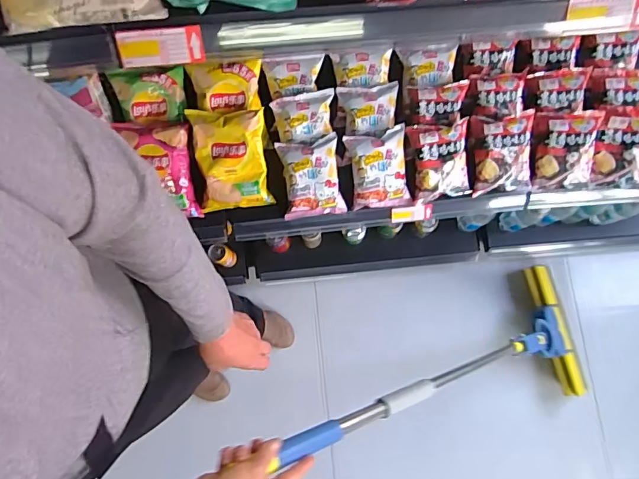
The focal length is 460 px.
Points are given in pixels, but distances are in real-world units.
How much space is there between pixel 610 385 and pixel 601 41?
106.4cm

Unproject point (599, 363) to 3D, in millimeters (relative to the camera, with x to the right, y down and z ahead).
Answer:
(923, 411, 1503)

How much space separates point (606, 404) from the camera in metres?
1.439

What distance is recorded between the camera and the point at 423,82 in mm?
1004

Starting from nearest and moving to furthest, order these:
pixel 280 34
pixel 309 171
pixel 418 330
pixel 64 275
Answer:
pixel 64 275
pixel 280 34
pixel 309 171
pixel 418 330

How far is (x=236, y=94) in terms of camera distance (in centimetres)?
96.5

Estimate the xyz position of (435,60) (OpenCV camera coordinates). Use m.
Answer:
(0.250, -0.387, 0.986)

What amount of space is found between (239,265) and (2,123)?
1064 mm

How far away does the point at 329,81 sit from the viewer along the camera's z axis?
1015mm

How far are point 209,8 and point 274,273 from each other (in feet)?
2.941

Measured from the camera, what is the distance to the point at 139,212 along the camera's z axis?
15.05 inches

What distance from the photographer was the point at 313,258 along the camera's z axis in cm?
134.1

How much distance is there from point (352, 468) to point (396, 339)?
39.8cm

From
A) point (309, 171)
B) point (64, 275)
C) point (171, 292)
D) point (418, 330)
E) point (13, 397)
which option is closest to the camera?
point (13, 397)

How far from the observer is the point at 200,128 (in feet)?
3.112

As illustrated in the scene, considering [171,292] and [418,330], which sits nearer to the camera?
[171,292]

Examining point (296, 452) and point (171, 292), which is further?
point (296, 452)

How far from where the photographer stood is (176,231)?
1.436 ft

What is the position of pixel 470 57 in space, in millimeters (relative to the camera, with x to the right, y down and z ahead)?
(330, -399, 996)

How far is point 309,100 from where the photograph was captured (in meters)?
0.973

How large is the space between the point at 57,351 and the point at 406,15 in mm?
469

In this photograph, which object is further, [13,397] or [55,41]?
[55,41]

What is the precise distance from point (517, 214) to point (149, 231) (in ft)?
3.434
